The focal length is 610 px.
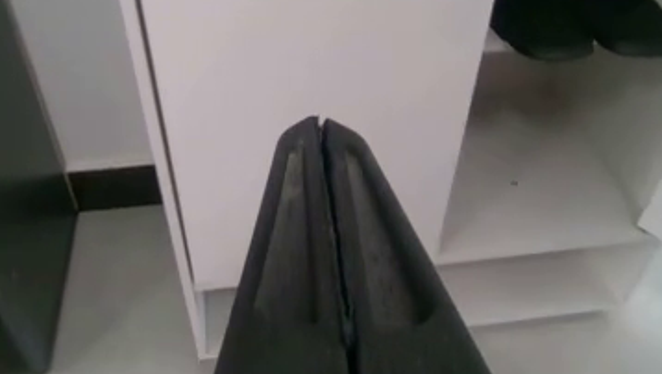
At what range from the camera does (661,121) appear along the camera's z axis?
66.0 centimetres

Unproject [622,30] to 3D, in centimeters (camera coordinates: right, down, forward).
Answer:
(26.1, -14.1, 55.8)

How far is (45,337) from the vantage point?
704 millimetres

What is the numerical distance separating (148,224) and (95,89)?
0.22 m

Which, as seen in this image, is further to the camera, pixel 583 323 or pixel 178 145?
pixel 583 323

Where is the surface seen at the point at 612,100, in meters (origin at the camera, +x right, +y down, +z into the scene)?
(0.335, -0.103, 0.744)

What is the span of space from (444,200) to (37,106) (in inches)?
21.04

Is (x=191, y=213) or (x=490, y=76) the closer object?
(x=191, y=213)

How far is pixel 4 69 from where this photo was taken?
654mm

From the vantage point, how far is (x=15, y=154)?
66.6 cm

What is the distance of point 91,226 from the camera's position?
86.4cm

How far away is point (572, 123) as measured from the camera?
0.82m

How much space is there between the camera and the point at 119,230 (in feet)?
2.84

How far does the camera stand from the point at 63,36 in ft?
2.34

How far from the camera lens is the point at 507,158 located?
78.1cm

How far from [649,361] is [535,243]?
0.23 m

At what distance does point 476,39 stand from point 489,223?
11.37 inches

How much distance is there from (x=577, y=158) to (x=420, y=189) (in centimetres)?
29.9

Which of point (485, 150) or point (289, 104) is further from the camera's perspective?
point (485, 150)

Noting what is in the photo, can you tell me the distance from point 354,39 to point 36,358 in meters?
0.53

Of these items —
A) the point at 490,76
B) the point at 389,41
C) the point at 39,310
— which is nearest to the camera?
the point at 389,41

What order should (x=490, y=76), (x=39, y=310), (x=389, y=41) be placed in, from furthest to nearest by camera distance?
1. (x=490, y=76)
2. (x=39, y=310)
3. (x=389, y=41)

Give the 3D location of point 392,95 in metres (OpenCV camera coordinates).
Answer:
(0.051, -0.077, 0.506)
